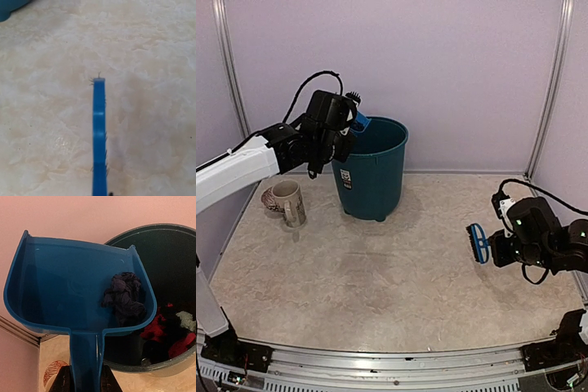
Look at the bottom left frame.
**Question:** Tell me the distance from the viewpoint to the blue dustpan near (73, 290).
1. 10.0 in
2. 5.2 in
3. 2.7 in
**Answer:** 2

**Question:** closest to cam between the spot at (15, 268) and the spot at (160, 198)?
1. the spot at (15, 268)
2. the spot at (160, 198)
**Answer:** 1

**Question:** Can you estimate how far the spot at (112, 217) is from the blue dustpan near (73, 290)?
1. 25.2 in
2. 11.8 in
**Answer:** 2

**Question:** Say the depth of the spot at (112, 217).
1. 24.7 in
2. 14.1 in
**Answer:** 2

